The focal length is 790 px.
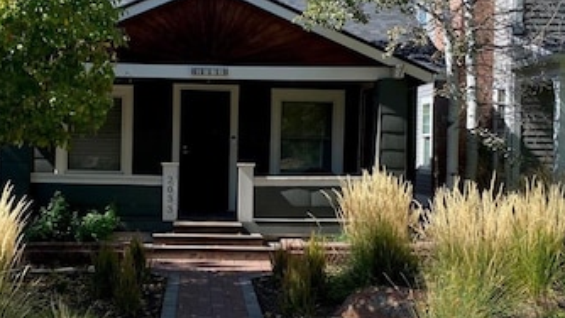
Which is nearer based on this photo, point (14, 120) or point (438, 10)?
point (14, 120)

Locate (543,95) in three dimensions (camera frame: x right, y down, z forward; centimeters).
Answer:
(505, -123, 1560)

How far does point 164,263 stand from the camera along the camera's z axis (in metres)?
11.5

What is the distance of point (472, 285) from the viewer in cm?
684

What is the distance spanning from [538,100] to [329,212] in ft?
17.0

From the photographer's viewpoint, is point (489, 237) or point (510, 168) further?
point (510, 168)

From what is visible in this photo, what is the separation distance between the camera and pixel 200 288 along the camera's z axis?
31.8 ft

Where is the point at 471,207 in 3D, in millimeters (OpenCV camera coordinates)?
(1905, 490, 8110)

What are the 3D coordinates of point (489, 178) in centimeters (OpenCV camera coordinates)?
(390, 37, 1515)

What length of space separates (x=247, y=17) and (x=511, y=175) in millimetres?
5754

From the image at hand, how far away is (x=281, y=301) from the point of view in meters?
8.31

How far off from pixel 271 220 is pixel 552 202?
5.54 meters

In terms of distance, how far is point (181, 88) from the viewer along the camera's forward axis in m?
14.4

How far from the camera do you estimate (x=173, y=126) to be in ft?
46.8

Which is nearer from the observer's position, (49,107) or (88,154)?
(49,107)

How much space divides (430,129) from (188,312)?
7172 mm

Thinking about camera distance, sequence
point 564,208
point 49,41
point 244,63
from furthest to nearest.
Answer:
point 244,63
point 564,208
point 49,41

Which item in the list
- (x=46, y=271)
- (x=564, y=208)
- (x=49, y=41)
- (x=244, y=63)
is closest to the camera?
(x=49, y=41)

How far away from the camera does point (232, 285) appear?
998cm

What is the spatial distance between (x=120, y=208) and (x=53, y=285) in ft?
12.8

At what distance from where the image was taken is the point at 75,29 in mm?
7049

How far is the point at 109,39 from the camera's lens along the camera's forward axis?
7.91m

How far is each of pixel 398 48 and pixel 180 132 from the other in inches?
165
